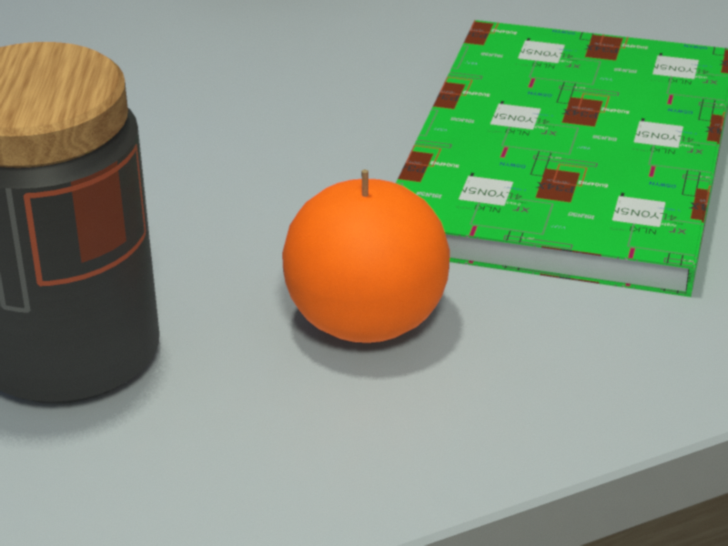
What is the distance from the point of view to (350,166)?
0.728m

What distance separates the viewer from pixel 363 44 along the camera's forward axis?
32.39 inches

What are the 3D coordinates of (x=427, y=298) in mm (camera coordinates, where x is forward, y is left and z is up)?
(602, -23, -9)

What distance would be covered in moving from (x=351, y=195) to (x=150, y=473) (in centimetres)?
12.4

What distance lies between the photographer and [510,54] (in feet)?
2.565

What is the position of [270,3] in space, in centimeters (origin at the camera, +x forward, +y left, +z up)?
(86.1, 4.8, 14.0)

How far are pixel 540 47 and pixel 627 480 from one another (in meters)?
0.282

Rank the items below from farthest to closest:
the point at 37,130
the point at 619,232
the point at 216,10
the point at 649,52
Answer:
the point at 216,10
the point at 649,52
the point at 619,232
the point at 37,130

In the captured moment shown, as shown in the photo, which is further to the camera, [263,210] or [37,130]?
[263,210]

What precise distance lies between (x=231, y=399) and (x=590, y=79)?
25.8cm

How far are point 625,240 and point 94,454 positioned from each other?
22.4cm

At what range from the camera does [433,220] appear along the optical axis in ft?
1.993

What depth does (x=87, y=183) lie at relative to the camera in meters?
0.545

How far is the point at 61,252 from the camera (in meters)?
0.555

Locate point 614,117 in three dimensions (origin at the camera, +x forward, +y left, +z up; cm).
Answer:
(73.2, -11.0, 6.8)

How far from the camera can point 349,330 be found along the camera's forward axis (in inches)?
23.73

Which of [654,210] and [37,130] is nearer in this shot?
[37,130]

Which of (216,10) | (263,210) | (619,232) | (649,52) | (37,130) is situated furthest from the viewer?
(216,10)

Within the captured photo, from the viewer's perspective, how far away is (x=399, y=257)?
0.591m

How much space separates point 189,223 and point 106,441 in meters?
0.139

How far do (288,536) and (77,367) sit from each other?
0.101m

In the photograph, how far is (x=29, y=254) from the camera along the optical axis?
1.815 ft

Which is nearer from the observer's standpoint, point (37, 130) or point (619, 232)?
point (37, 130)
